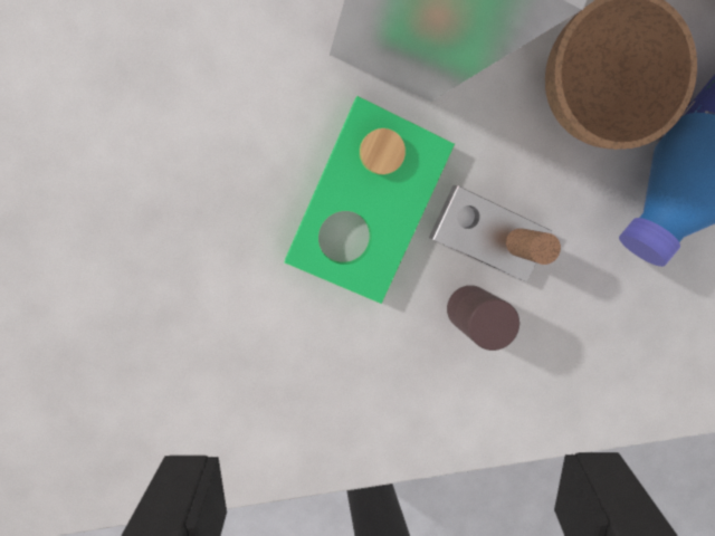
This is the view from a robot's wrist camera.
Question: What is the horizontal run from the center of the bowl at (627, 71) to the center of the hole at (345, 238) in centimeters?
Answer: 18 cm.

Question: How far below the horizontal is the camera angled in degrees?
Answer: 79 degrees.

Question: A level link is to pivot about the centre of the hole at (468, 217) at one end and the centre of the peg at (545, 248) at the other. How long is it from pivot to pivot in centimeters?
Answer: 4 cm.

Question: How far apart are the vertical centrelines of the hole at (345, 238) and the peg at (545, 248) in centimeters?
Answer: 11 cm.

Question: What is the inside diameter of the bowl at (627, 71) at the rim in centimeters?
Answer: 8 cm.

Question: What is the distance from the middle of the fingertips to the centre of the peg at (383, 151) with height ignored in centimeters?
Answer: 8 cm.

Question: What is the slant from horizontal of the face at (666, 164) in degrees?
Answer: 84 degrees.

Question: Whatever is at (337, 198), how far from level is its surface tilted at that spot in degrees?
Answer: 0 degrees.

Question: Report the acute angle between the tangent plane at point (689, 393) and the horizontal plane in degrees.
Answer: 0 degrees.

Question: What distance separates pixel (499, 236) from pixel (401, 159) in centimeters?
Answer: 8 cm.

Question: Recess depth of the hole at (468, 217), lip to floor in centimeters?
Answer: 1 cm.

